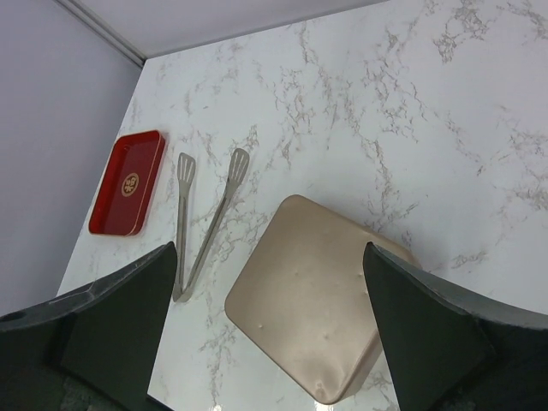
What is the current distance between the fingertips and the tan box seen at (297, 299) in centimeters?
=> 25.1 centimetres
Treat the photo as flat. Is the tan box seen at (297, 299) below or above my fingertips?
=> below
